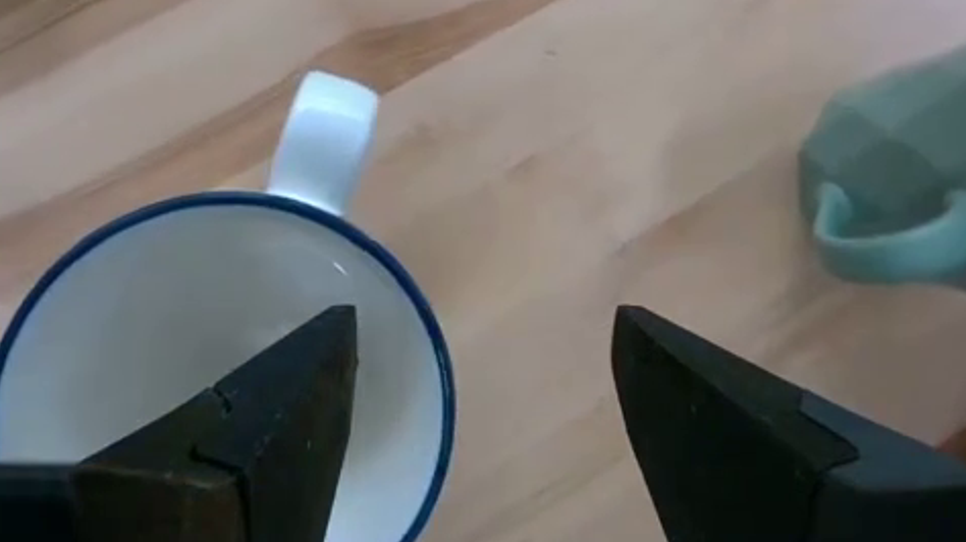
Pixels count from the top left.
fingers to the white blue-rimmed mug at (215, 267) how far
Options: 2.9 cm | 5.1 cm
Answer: 5.1 cm
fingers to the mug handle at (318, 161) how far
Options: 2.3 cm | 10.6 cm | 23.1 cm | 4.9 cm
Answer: 4.9 cm
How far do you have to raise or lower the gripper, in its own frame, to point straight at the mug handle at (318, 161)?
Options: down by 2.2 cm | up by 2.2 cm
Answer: up by 2.2 cm
